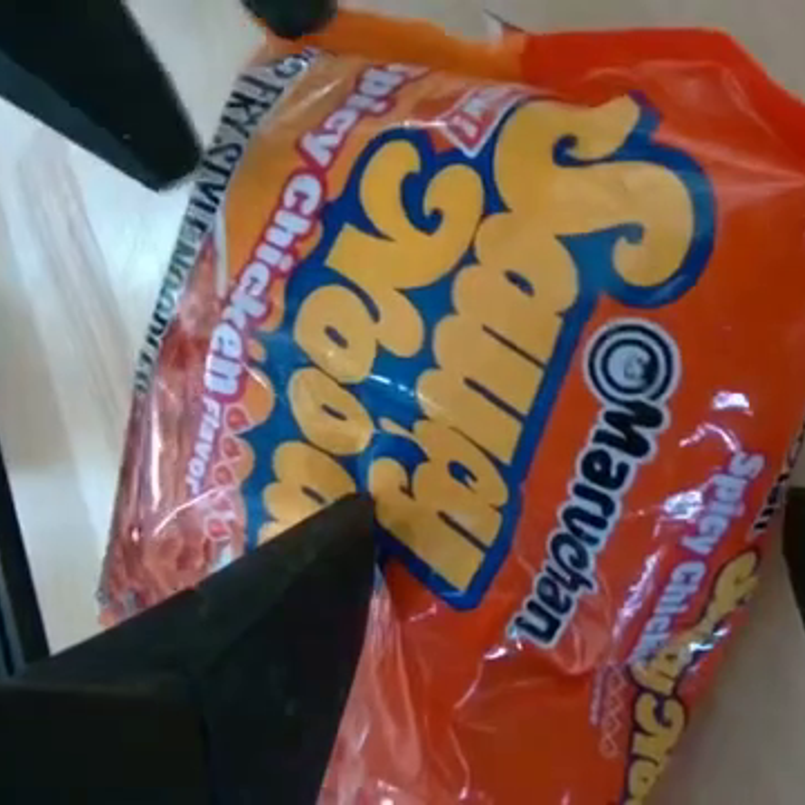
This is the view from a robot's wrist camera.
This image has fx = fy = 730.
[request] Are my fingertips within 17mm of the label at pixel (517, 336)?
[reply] no
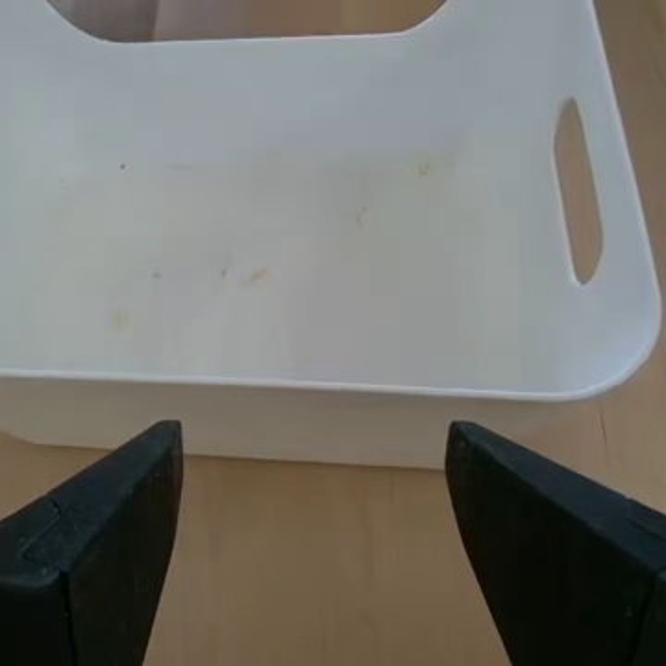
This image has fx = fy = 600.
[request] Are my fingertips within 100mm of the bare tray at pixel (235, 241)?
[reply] no
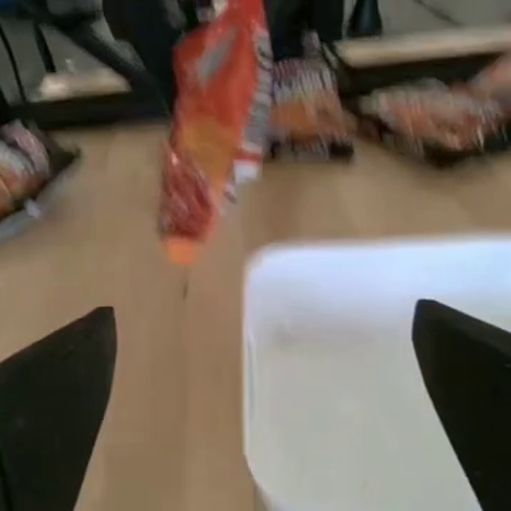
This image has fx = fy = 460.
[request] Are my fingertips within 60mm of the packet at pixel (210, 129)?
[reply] no
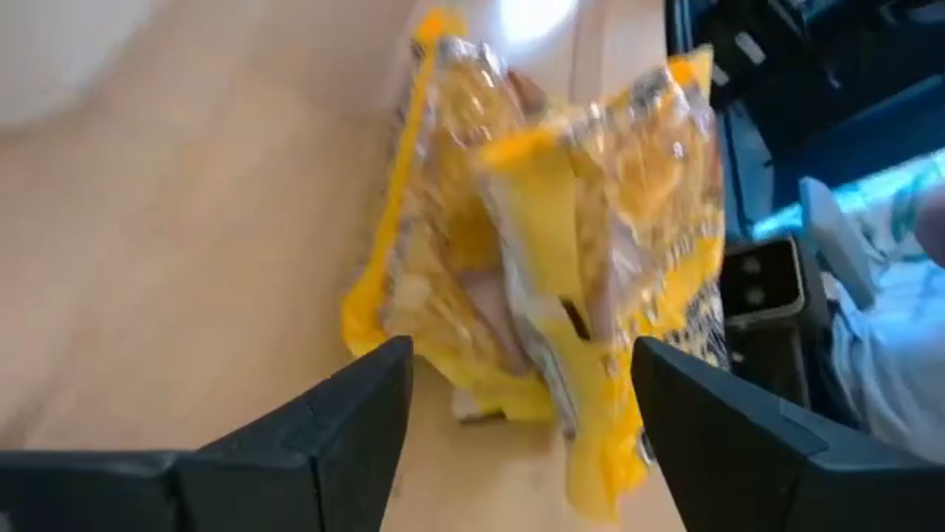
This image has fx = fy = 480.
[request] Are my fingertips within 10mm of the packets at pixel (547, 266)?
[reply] no
